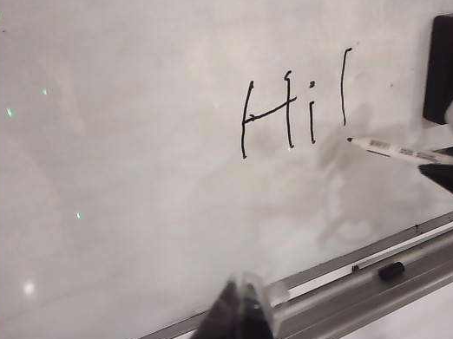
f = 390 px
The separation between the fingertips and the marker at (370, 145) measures 0.332 m.
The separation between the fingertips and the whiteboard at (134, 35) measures 0.260 m.
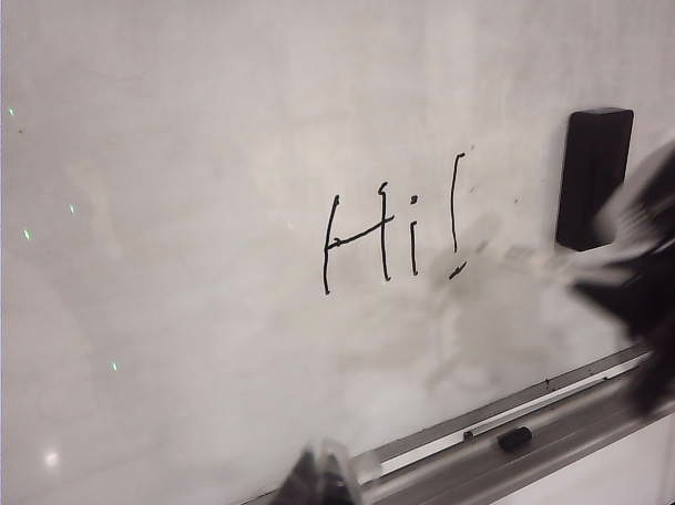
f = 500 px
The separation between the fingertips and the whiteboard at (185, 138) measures 0.260 m.
